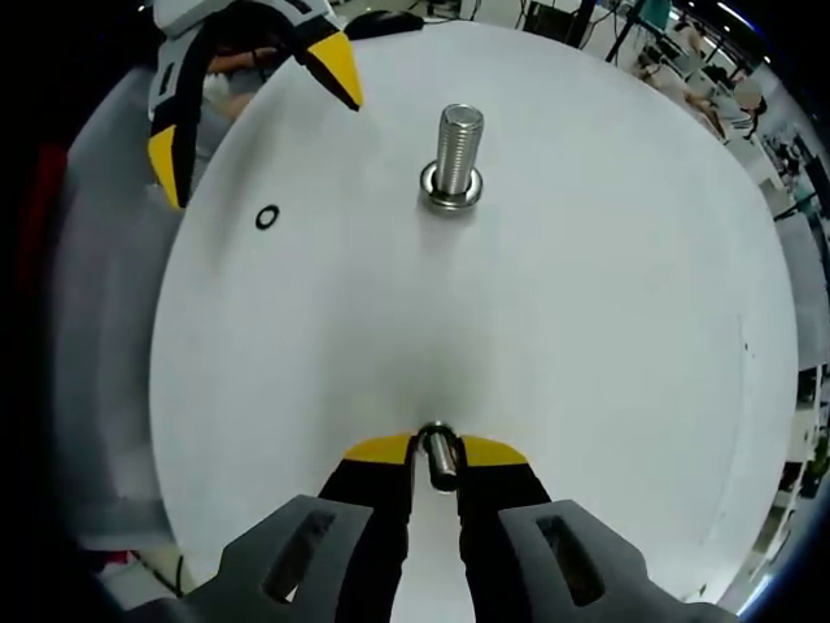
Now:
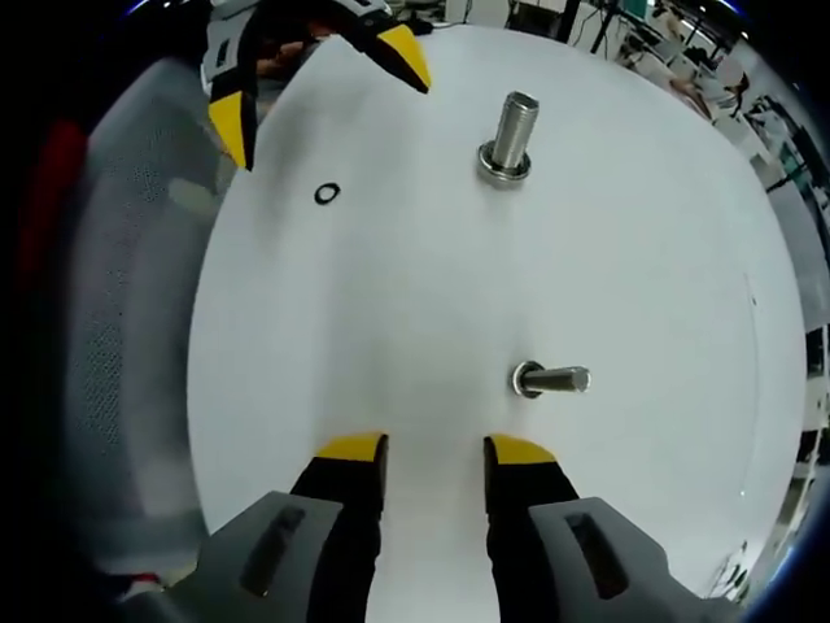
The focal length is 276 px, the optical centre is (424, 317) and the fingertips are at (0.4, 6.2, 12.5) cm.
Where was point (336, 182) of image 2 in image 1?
[277, 204]
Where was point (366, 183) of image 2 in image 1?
[310, 205]
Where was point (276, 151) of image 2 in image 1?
[236, 162]
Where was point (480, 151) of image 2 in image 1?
[424, 174]
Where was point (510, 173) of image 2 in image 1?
[457, 200]
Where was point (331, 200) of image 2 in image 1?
[270, 225]
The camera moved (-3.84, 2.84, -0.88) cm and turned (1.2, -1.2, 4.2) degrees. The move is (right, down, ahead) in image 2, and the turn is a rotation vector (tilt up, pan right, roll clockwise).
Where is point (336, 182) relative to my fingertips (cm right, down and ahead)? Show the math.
Same point in image 1: (277, 204)
Lens distortion: too large to triangulate
Estimated depth ≈ 16.9 cm
Right of the camera ≈ -6.1 cm
Down from the camera ≈ -9.4 cm
From the fingertips = (right, down, depth) − fingertips = (-6.1, -9.4, 16.9) − (0.4, 6.2, 12.5) = (-6.5, -15.6, 4.4) cm
Between the fingers? no
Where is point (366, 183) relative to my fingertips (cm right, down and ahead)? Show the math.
Same point in image 1: (310, 205)
Lens distortion: too large to triangulate
Estimated depth ≈ 16.8 cm
Right of the camera ≈ -3.9 cm
Down from the camera ≈ -9.0 cm
From the fingertips = (right, down, depth) − fingertips = (-3.9, -9.0, 16.8) − (0.4, 6.2, 12.5) = (-4.3, -15.2, 4.3) cm
Between the fingers? no
